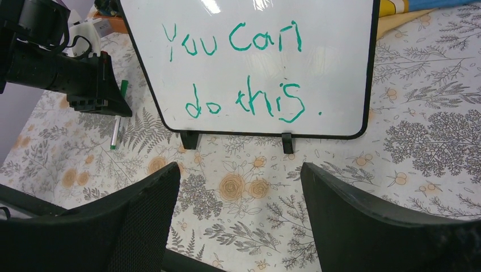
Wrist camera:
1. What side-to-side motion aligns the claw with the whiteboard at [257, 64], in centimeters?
The horizontal offset in the image from the tool tip to the whiteboard at [257, 64] is 1.8 cm right.
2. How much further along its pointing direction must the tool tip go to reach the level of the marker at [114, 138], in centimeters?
The marker at [114, 138] lies ahead of the gripper tips, along the gripper axis, by 22.2 cm.
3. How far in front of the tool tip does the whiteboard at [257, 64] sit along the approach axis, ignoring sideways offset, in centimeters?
Along the tool axis, the whiteboard at [257, 64] sits beyond the tool tip by 17.2 cm.
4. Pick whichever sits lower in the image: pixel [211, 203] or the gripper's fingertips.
Pixel [211, 203] is lower in the image.
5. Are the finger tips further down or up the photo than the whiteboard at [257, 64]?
The finger tips are further down in the photo.
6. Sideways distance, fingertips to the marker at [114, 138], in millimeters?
The off-center distance of the marker at [114, 138] from the gripper centerline is 249 mm left.
